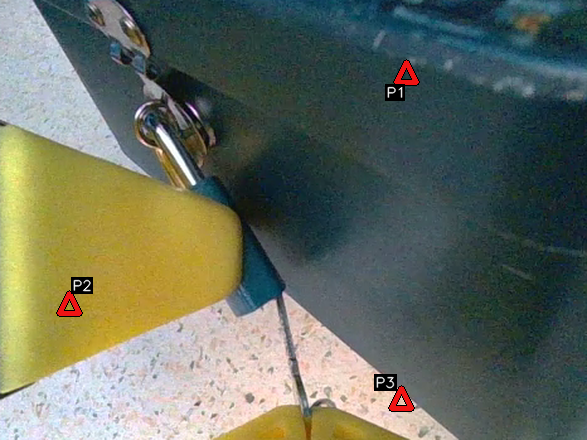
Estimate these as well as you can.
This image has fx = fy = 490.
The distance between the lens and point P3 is 14 centimetres.
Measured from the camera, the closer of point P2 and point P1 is point P1.
